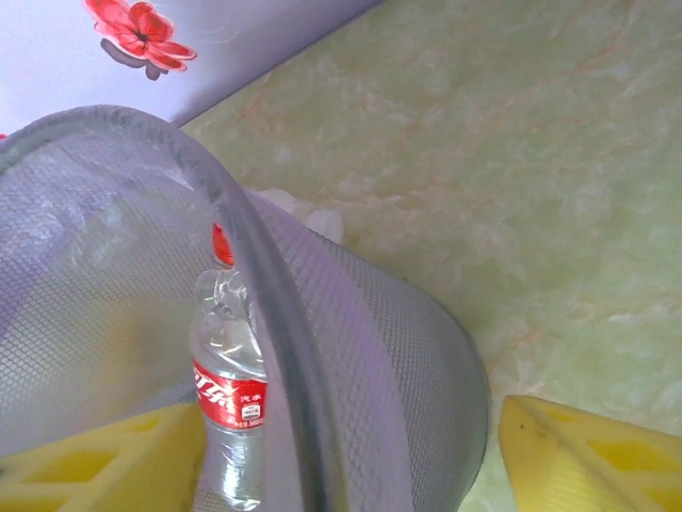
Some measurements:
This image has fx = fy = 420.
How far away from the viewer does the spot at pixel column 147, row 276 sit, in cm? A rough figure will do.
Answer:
26
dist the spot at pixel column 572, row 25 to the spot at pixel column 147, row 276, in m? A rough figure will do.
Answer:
0.38
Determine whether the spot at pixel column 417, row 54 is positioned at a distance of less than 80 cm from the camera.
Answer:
Yes.
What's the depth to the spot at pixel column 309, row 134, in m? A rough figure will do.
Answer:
0.45
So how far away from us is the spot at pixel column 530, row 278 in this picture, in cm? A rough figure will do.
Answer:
32
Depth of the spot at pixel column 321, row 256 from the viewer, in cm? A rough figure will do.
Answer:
10
